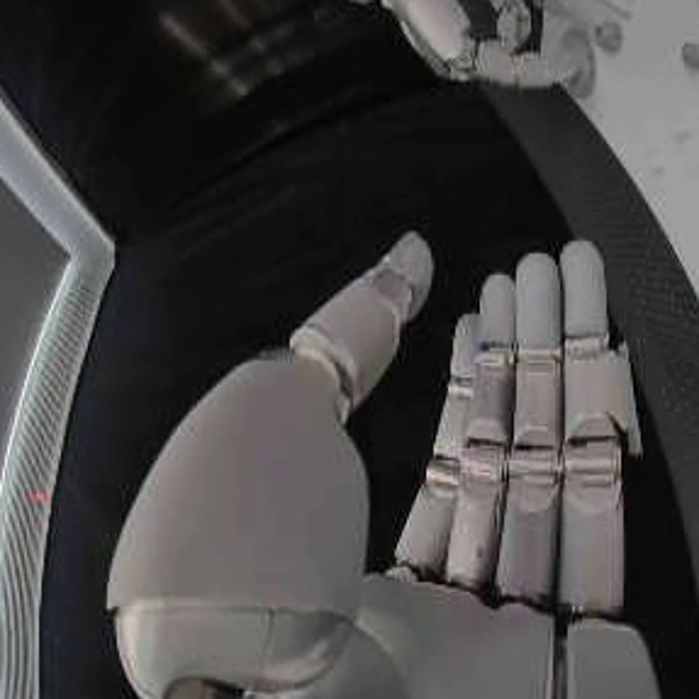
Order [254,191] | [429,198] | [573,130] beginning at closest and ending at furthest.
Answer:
[573,130], [429,198], [254,191]

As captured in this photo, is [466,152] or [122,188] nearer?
[466,152]

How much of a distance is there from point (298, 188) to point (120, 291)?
3.516 ft

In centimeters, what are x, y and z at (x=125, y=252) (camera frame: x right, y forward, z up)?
(-131.7, 168.7, 47.8)

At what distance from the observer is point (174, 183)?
1.486 m

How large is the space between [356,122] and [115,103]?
105.5 cm

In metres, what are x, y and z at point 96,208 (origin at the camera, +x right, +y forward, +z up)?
(-1.352, 1.436, 0.625)

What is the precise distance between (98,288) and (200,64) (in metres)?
1.103

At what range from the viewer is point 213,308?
1.131 metres

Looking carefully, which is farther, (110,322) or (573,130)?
(110,322)

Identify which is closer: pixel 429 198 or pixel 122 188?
pixel 429 198

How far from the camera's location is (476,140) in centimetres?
102.6

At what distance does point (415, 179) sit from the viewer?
1.043 metres

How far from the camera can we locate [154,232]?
5.335 ft

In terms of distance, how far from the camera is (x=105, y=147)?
4.012 ft

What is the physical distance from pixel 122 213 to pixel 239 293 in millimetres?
1041

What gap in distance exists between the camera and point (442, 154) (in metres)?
1.055

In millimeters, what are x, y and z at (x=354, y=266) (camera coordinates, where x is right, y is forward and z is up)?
(13, 961, 194)

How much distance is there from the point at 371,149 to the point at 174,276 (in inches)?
36.33

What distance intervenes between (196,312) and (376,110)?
100.4 cm

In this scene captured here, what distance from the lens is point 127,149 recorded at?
1.274 m

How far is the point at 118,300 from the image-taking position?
149.5 centimetres

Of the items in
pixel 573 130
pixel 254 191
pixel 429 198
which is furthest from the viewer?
pixel 254 191
